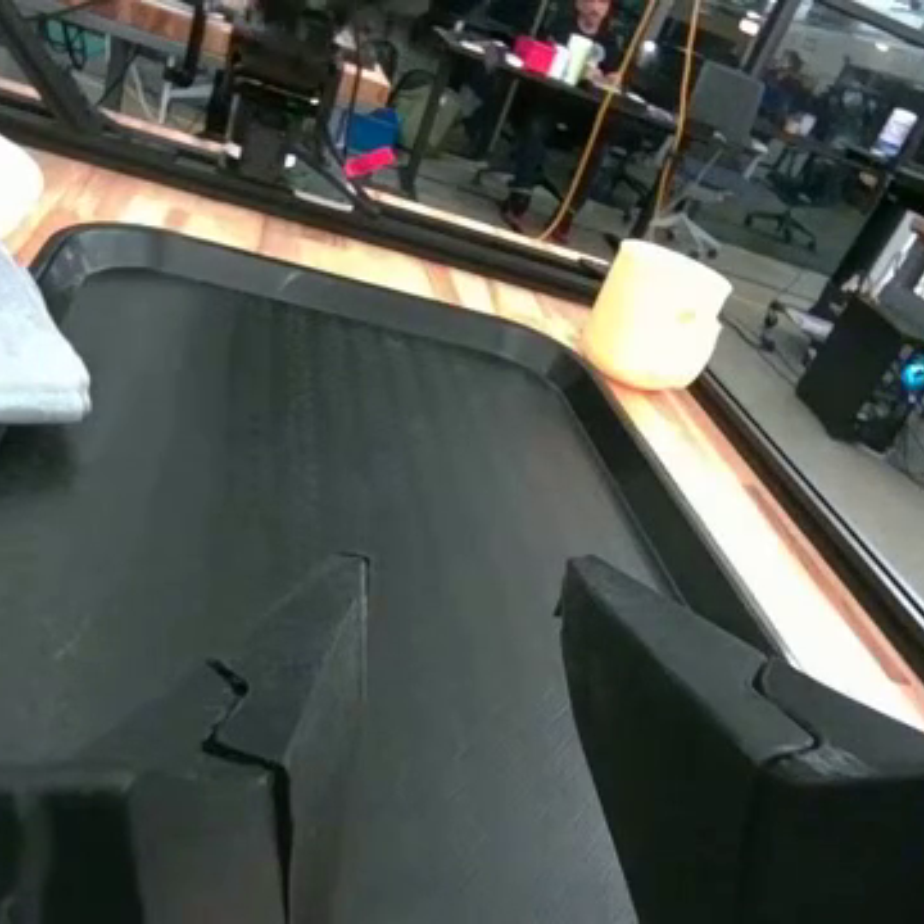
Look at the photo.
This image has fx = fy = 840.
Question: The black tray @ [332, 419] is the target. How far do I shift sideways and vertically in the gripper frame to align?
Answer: Left by 0.050 m / down by 0.079 m

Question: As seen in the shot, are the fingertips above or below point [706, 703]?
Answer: Above

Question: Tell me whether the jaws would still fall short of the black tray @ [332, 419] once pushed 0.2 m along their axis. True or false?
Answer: True

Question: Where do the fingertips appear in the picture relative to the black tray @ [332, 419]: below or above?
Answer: Below

